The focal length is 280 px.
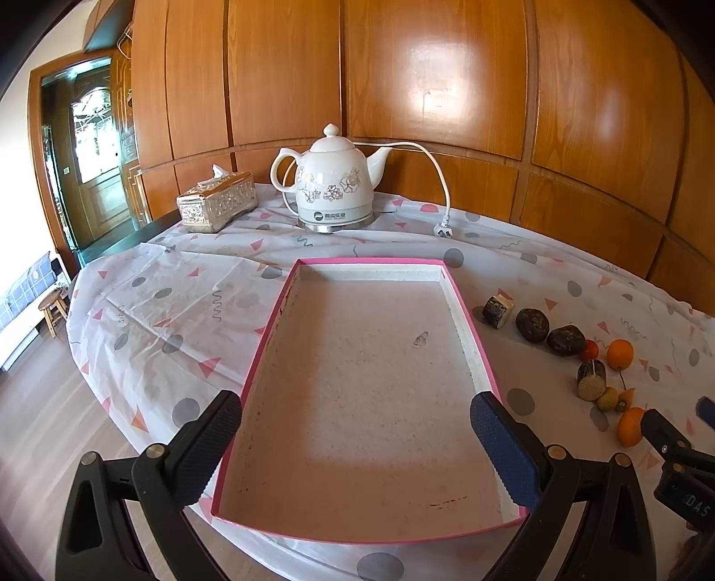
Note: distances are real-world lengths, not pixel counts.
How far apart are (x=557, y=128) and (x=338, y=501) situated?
2.071 ft

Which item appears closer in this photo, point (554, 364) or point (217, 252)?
point (554, 364)

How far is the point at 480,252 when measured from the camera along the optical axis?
1.249ft

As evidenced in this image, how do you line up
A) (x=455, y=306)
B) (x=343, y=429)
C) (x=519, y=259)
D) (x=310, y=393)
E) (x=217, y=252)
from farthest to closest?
(x=217, y=252) → (x=519, y=259) → (x=455, y=306) → (x=310, y=393) → (x=343, y=429)

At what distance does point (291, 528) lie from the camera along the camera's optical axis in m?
0.13

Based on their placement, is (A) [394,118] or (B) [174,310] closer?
(B) [174,310]

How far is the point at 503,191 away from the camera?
1.492ft

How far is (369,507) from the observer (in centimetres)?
14.7

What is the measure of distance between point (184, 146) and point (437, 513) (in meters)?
1.15

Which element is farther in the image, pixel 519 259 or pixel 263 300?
pixel 519 259

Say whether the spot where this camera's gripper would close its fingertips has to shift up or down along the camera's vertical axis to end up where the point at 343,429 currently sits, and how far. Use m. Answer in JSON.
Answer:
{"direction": "down", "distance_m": 0.054}

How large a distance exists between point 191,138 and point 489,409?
1073 mm

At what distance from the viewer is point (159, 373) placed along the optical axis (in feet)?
0.76

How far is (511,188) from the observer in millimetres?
444

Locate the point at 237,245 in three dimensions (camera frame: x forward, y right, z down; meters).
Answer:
(0.466, -0.217, -0.123)

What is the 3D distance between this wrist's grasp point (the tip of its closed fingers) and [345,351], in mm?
127

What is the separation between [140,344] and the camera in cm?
26.3

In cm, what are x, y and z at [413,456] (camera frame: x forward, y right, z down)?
(17.5, 4.2, 10.4)

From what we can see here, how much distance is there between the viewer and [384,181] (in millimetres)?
556

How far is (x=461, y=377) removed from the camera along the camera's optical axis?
229mm

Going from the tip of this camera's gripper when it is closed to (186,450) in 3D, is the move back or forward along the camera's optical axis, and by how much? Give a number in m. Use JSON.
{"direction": "back", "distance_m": 0.066}

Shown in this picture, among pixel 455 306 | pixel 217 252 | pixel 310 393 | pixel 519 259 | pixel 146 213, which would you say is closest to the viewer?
pixel 310 393

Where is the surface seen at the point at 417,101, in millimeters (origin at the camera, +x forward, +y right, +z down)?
(417, 124, -416)

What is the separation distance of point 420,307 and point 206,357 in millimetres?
240

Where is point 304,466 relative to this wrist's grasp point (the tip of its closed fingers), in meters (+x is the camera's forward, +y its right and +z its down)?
(0.040, -0.036, 0.075)

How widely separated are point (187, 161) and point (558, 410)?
46.25 inches

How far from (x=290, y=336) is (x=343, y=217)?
285 millimetres
